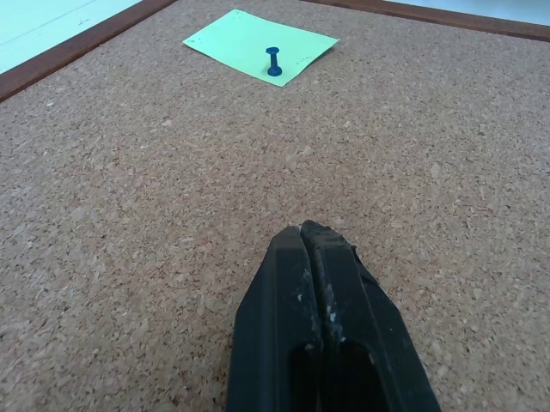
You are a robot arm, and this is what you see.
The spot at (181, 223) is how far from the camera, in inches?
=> 4.4
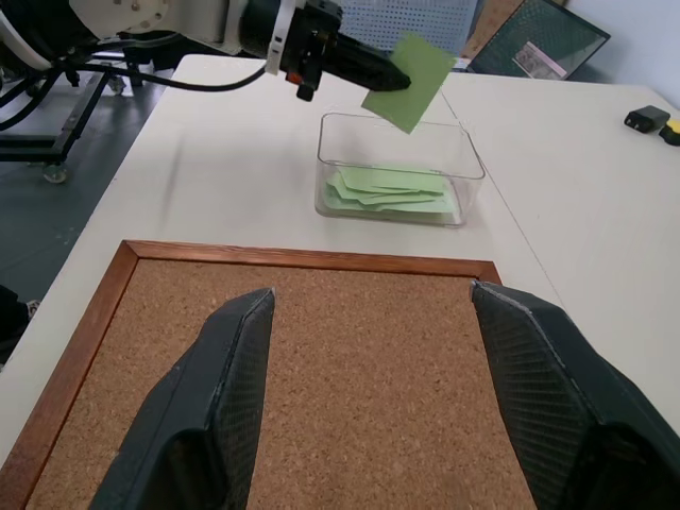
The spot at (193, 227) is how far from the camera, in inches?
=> 13.3
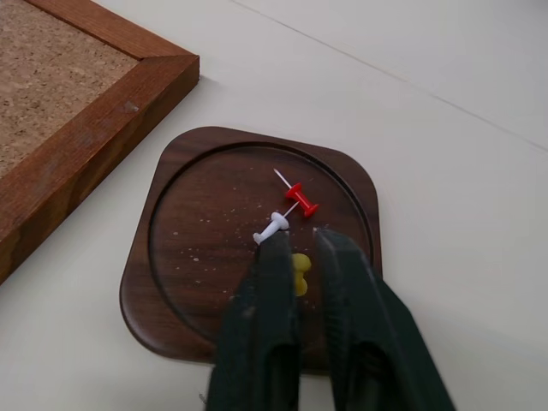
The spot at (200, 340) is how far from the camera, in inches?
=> 4.2
